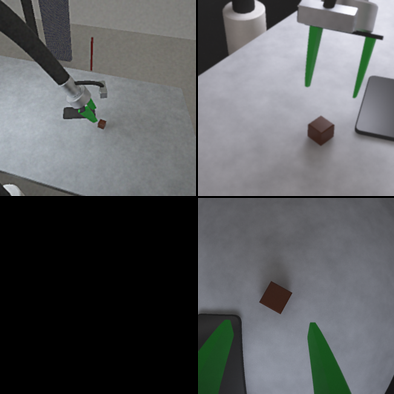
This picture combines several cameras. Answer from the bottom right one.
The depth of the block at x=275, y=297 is 15 centimetres.
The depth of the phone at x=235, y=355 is 16 centimetres.
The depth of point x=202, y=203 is 18 centimetres.
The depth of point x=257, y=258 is 18 centimetres.
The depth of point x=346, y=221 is 21 centimetres.
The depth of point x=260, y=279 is 18 centimetres.
